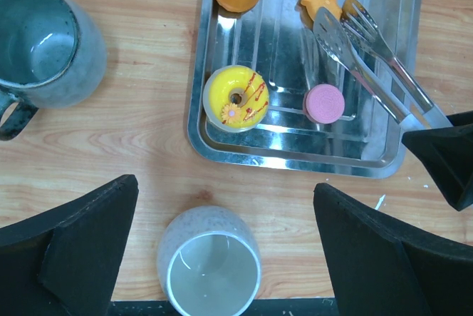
Question: Tap the grey mug at pixel <33, 44> on its left side, camera view. Does the grey mug at pixel <33, 44> end up farther or closer, relative to the yellow donut cake?
Answer: closer

Question: The grey mug at pixel <33, 44> is not as close as the yellow donut cake to which side edge of the photo, left or right?
Answer: right

